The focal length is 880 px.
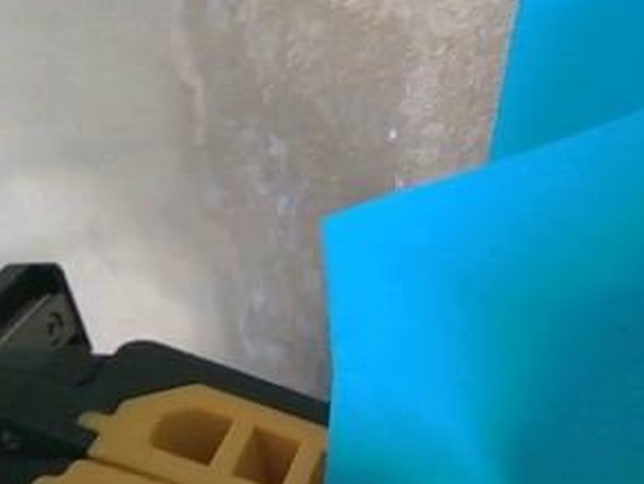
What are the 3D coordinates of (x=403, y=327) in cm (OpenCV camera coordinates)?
(0.8, 0.8, 8.3)

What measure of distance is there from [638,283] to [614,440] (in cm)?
1.6

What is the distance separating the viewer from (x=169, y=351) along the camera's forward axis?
0.476 ft

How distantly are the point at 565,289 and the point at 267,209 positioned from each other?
10.5cm

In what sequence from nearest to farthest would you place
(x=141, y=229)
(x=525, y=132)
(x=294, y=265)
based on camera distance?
(x=525, y=132), (x=294, y=265), (x=141, y=229)

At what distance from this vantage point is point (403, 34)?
12.3cm

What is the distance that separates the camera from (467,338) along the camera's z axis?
0.08 meters

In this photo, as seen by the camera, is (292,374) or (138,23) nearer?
(292,374)

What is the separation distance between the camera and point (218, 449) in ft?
0.42

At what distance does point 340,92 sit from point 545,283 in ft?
0.25

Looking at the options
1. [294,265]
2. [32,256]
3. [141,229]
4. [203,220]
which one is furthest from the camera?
[32,256]

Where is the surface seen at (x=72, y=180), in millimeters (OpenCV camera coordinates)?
(-75, -18, 278)

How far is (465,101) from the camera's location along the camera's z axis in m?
0.12

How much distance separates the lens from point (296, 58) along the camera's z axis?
149 millimetres

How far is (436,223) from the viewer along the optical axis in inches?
2.97

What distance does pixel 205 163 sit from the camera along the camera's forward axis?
0.624 feet

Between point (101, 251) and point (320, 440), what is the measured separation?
0.15 m

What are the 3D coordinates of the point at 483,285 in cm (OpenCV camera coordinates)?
(1.4, 0.4, 7.4)

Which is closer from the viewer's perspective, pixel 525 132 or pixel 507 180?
pixel 507 180

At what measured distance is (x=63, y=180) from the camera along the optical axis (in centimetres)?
28.5

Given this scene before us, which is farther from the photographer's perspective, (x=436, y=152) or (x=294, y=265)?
(x=294, y=265)
